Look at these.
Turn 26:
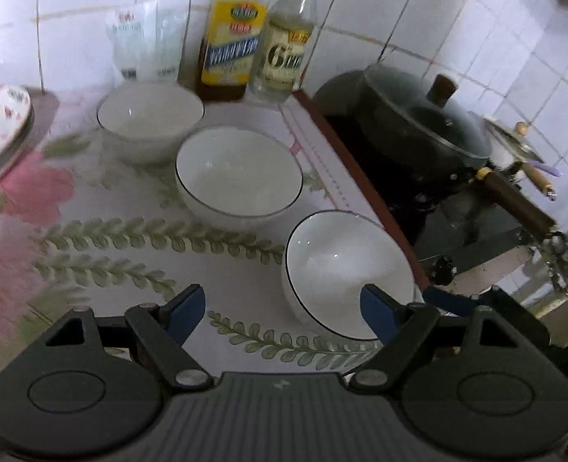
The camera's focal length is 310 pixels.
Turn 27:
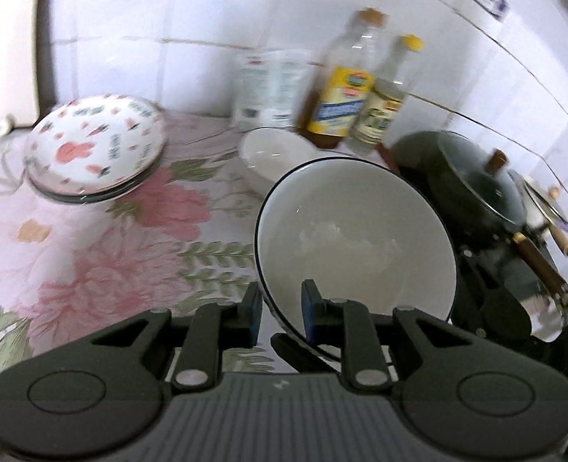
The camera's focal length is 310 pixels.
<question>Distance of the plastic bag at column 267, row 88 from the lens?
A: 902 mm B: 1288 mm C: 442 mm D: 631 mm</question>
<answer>C</answer>
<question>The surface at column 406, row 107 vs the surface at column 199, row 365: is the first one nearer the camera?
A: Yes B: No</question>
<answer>B</answer>
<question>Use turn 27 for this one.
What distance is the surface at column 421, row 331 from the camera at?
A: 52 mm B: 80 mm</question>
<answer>B</answer>
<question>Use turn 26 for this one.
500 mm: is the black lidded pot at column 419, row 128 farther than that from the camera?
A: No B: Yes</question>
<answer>A</answer>
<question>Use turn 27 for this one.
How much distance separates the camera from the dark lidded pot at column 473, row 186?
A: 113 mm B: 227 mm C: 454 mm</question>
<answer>C</answer>
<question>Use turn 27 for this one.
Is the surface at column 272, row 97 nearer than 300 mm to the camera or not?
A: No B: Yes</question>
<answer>A</answer>
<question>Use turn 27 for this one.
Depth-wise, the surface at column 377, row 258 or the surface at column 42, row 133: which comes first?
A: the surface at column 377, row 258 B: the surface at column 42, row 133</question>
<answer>A</answer>
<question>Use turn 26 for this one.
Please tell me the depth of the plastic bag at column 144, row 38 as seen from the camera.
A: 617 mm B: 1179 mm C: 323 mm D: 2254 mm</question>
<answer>C</answer>
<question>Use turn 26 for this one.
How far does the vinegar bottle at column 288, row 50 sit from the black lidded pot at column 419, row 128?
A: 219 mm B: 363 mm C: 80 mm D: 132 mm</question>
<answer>A</answer>
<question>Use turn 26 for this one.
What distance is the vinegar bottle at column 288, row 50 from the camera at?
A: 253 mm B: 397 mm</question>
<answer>B</answer>
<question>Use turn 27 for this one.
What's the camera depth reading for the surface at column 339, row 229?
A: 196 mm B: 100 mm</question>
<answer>A</answer>
